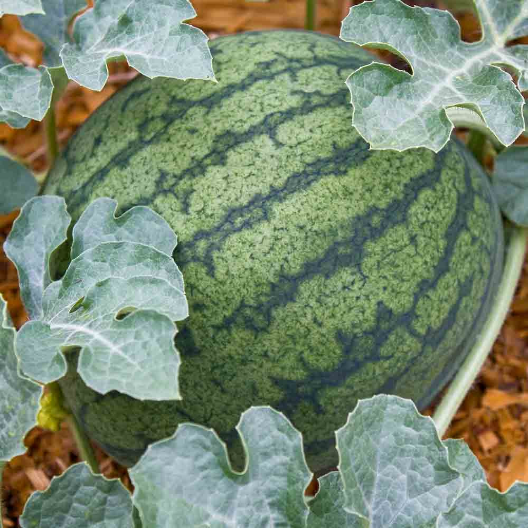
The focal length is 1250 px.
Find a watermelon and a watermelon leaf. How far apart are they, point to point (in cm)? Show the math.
Watermelon: at (289, 243), depth ≈ 61.6 cm
Watermelon leaf: at (100, 299), depth ≈ 58.4 cm
Offset in the image plane ≈ 9.3 cm
Depth offset = 61.6 − 58.4 = 3.2 cm
Distance = √(offset in the image plane² + depth offset²) = √(9.3² + 3.2²) = 9.8 cm
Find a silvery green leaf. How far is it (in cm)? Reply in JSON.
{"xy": [110, 340], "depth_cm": 56.2}
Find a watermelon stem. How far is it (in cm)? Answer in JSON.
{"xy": [83, 443], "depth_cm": 72.4}
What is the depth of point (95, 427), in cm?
68.0
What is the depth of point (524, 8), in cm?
66.4
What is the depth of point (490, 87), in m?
0.615
